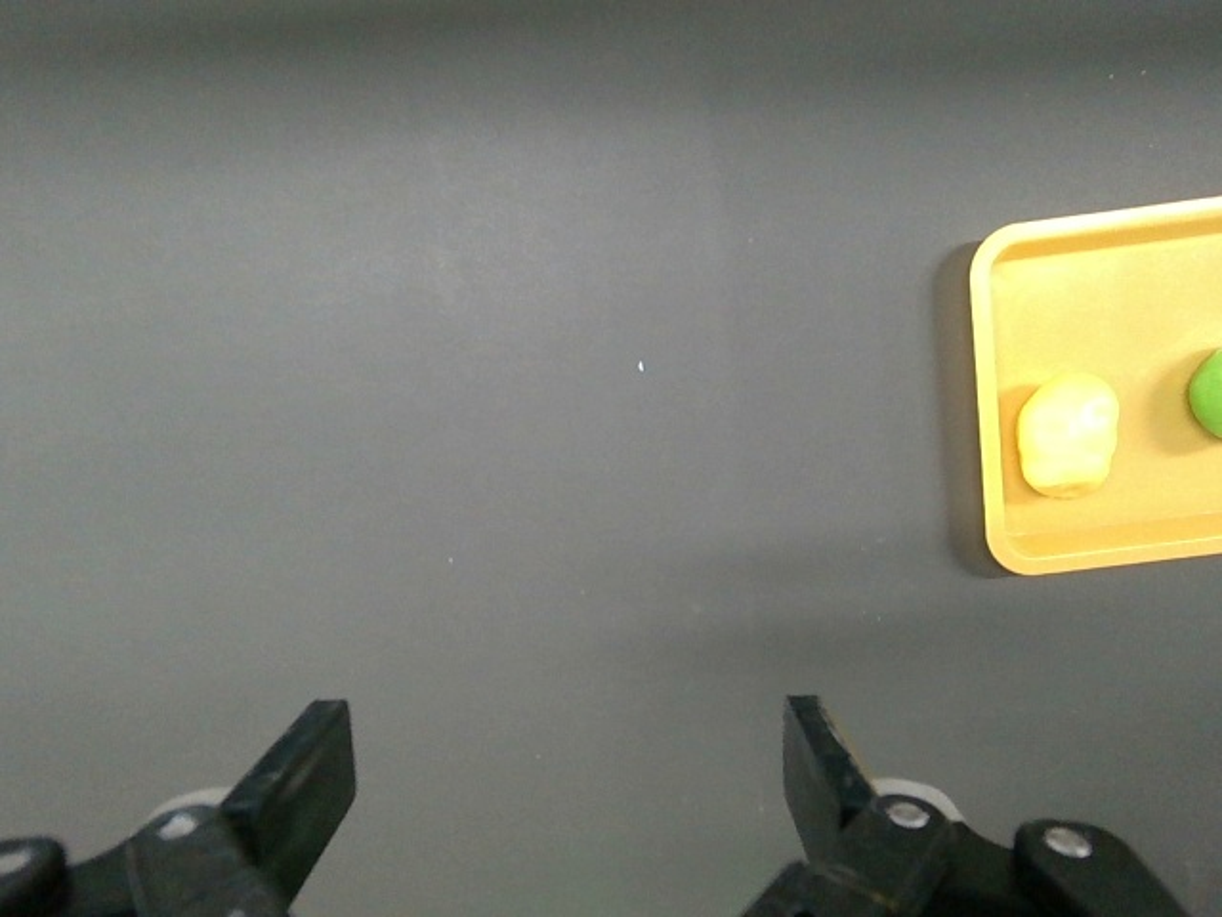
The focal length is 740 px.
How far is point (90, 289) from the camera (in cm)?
58.0
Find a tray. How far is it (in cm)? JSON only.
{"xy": [993, 383], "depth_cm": 54.8}
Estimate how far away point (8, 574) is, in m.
0.613
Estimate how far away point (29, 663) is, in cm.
62.4
